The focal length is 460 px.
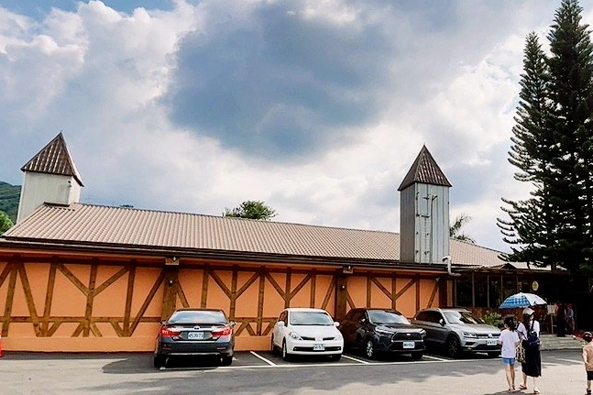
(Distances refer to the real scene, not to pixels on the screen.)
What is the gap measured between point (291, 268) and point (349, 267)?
2225mm

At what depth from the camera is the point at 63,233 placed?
1960 cm

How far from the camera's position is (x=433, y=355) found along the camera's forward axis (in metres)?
14.3

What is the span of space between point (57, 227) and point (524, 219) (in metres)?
23.2

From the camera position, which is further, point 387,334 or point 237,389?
point 387,334

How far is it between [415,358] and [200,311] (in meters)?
6.46

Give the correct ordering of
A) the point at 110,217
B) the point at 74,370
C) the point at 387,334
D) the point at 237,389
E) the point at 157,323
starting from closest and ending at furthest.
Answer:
the point at 237,389 → the point at 74,370 → the point at 387,334 → the point at 157,323 → the point at 110,217

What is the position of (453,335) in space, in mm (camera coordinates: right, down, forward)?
(4928, 4350, 13573)

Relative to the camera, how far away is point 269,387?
27.7 feet

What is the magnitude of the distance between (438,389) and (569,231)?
19.1 meters

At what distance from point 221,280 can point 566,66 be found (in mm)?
22510

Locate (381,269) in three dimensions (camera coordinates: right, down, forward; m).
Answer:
(3.44, 2.92, 17.76)

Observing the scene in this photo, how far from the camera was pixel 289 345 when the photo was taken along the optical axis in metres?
12.8

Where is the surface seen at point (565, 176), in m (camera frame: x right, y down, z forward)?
(14.79, -1.14, 23.90)

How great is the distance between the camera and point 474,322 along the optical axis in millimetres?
14426

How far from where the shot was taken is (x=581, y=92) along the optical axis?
79.9ft

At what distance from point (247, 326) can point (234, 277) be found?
1.83 metres

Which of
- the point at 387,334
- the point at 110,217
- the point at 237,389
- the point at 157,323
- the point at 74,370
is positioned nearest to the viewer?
the point at 237,389

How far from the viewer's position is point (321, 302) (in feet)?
56.9

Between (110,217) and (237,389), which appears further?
(110,217)

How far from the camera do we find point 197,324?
36.6ft

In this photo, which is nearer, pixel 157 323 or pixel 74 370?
pixel 74 370

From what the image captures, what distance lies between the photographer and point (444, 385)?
27.9 feet
